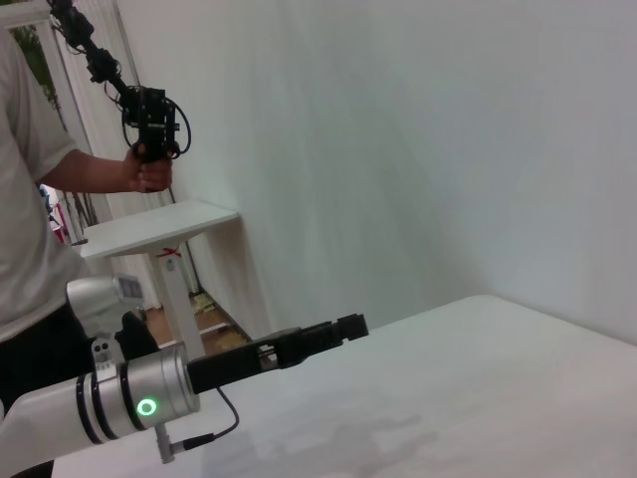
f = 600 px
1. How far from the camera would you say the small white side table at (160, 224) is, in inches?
It's about 80.1 inches away.
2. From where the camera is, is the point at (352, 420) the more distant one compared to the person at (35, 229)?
Nope.
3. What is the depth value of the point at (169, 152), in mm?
Around 1081 millimetres.
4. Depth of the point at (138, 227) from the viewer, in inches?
Roughly 81.5 inches from the viewpoint.
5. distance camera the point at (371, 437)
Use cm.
I'd say 55.9 centimetres.
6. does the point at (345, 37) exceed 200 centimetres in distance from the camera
Nope.
